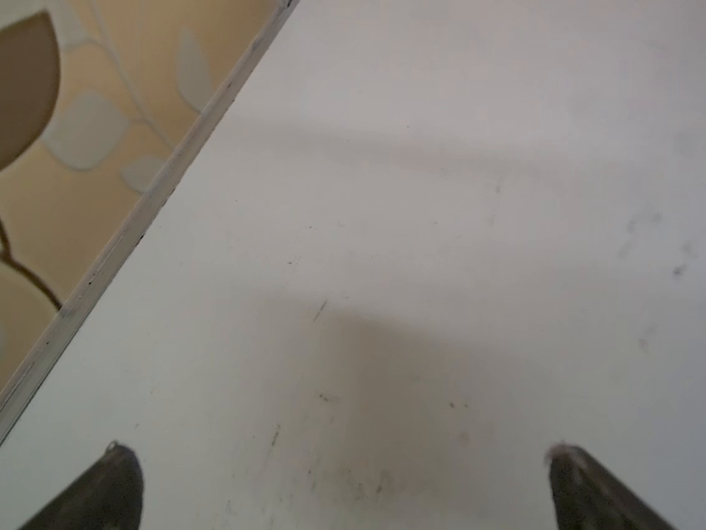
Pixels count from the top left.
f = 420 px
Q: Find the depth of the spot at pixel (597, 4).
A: 12.6 inches
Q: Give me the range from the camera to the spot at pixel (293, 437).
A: 8.2 inches
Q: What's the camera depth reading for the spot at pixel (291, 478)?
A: 7.8 inches
